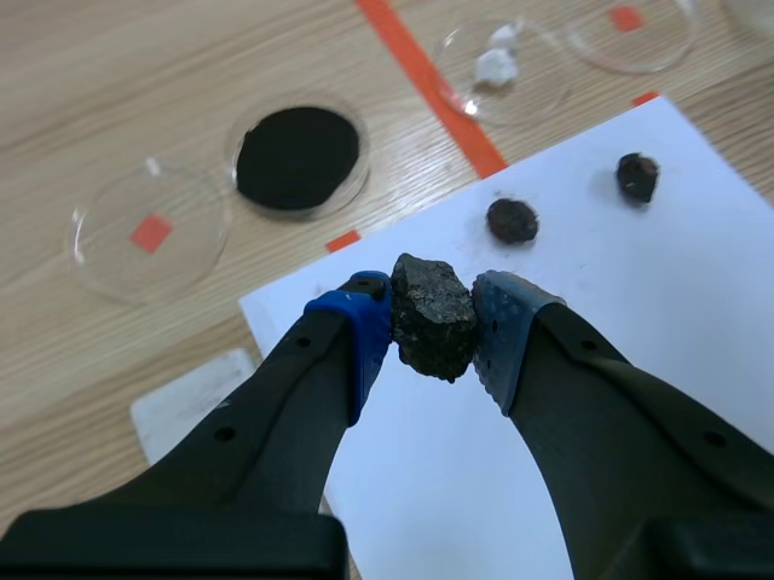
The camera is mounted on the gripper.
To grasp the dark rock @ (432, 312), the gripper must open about 0.024m.
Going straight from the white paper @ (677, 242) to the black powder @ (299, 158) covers 0.230m.
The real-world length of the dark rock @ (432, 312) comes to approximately 0.035m.
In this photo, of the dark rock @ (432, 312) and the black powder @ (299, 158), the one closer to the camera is the dark rock.
